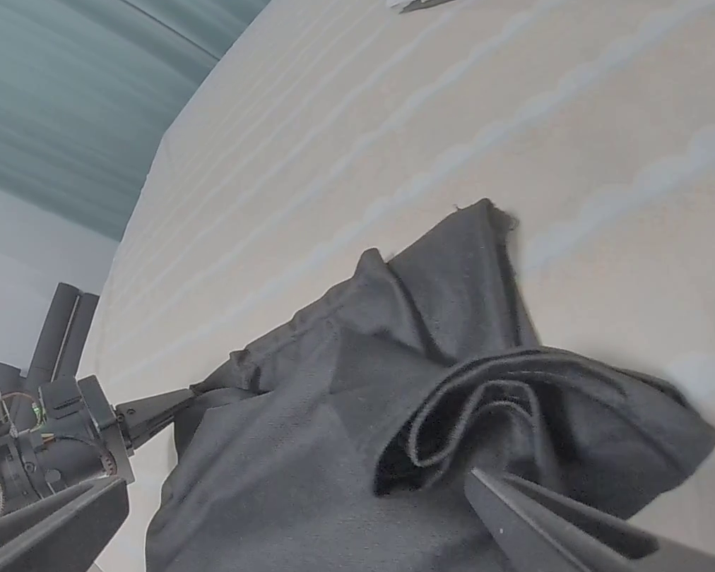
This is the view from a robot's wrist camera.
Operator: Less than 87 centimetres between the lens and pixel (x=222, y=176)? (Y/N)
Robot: Y.
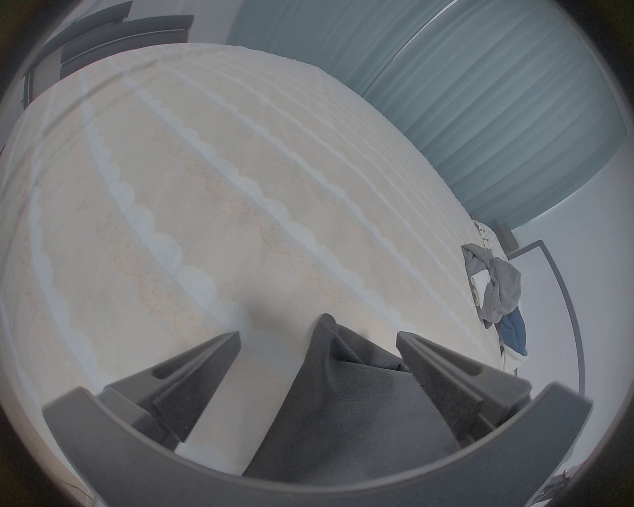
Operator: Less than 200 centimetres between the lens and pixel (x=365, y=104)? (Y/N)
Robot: Y.
